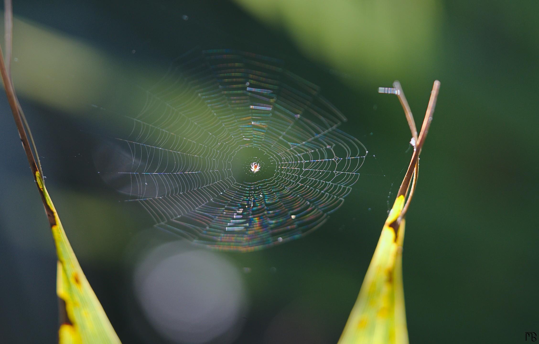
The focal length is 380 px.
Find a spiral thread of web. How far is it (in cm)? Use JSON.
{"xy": [210, 140], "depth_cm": 10.1}
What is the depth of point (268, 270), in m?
0.099
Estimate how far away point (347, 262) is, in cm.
9.4
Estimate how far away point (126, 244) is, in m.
0.099
